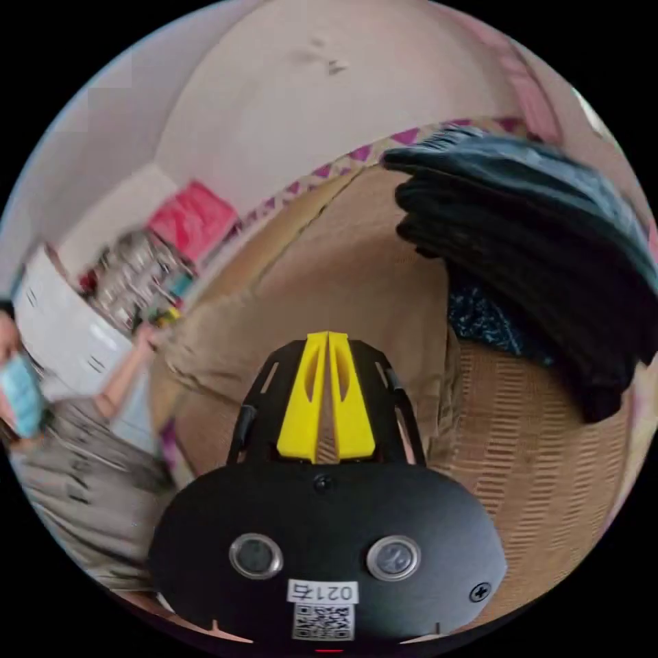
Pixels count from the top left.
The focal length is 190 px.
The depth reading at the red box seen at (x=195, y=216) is 2.32 m.
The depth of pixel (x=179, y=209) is 2.13 m.
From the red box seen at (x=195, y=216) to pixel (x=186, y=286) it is 1.18 m.
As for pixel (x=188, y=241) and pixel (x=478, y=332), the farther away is pixel (x=188, y=241).
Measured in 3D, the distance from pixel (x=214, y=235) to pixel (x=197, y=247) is 0.35 m.
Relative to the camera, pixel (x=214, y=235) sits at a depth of 2.57 m.
